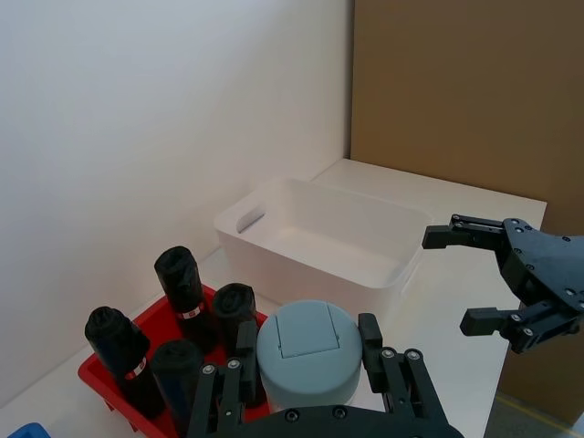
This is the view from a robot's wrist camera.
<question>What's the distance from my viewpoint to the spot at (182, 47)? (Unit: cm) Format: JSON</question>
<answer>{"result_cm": 51.6}</answer>
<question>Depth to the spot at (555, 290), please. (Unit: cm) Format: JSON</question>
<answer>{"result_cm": 22.0}</answer>
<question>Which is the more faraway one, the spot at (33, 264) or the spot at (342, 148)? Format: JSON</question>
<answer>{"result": "spot at (342, 148)"}</answer>
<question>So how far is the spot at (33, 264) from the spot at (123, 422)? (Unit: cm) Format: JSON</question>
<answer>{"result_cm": 21.6}</answer>
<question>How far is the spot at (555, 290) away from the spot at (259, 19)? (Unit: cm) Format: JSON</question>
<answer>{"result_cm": 59.9}</answer>
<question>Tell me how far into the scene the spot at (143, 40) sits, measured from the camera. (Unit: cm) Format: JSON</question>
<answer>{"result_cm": 46.8}</answer>
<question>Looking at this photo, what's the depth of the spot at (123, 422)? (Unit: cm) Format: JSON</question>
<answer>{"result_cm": 41.8}</answer>
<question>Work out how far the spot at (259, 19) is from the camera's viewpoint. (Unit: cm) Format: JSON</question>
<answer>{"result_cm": 62.2}</answer>
